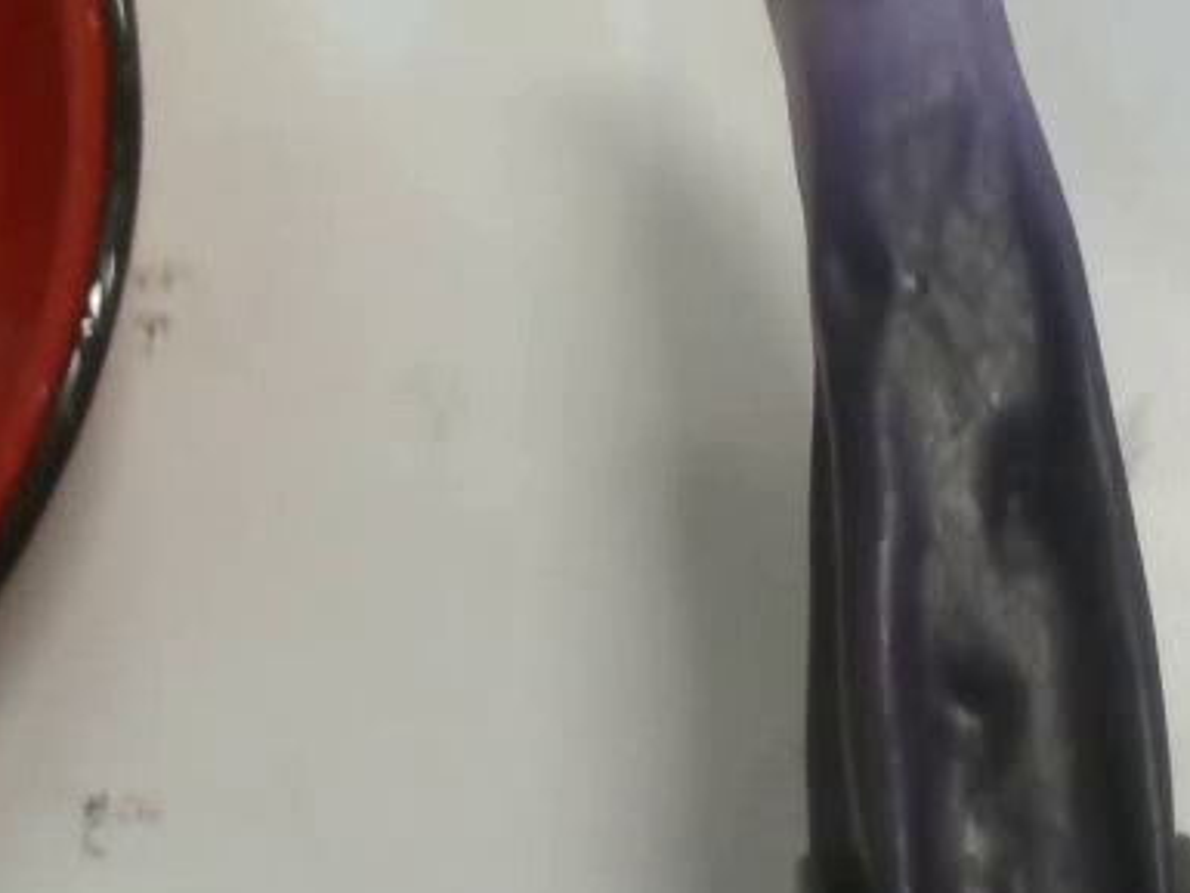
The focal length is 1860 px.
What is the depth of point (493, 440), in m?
0.263
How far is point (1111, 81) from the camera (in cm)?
27.6
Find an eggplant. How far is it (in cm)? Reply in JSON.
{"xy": [987, 582], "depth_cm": 16.9}
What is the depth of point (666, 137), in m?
0.272
